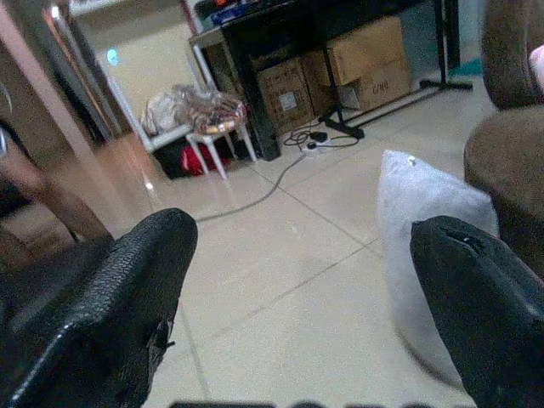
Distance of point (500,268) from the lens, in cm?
6.9 cm
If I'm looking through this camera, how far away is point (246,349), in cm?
85.4 cm
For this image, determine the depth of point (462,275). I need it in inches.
3.0 in
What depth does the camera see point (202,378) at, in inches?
32.5 in
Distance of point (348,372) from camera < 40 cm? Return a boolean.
False
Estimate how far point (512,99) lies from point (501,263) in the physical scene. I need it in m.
0.728 m
